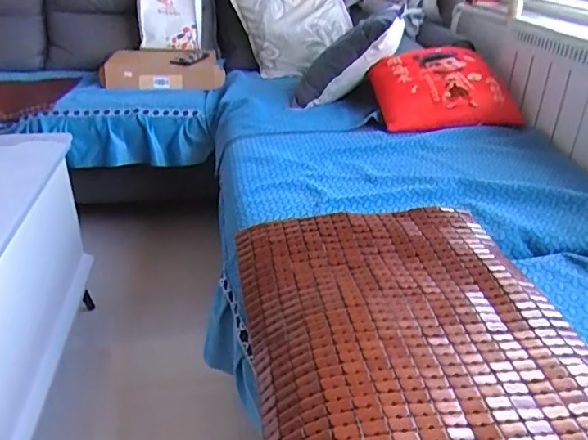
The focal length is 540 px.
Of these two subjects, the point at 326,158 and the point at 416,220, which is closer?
the point at 416,220

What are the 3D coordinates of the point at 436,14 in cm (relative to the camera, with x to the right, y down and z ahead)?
(54.5, -79.0, 207.5)

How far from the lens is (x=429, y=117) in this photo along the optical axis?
4.655ft

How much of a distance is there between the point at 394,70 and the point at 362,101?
4.68 inches

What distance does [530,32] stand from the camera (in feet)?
4.787

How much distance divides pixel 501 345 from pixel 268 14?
5.413 ft

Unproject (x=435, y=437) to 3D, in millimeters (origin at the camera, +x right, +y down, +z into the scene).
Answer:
(143, 220, 548)

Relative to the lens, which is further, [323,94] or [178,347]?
[178,347]

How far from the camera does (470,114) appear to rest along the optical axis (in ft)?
4.616

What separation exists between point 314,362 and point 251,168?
626 mm

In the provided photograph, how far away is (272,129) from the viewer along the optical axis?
4.634ft

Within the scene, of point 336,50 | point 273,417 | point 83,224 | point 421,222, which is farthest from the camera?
point 83,224

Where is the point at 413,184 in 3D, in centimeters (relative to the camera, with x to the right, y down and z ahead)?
(24.1, -7.2, 108.8)

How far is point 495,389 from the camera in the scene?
0.613m

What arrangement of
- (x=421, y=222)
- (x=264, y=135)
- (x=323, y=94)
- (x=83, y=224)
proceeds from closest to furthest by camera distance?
(x=421, y=222) < (x=264, y=135) < (x=323, y=94) < (x=83, y=224)

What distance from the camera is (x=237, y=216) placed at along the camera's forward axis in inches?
39.77

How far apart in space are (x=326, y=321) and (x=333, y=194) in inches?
15.25

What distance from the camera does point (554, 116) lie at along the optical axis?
1.380m

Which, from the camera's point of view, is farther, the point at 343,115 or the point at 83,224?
the point at 83,224

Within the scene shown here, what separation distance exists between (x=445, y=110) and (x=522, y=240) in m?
0.583

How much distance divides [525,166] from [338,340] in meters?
0.734

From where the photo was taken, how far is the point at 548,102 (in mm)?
1409

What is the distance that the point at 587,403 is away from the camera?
1.953 ft
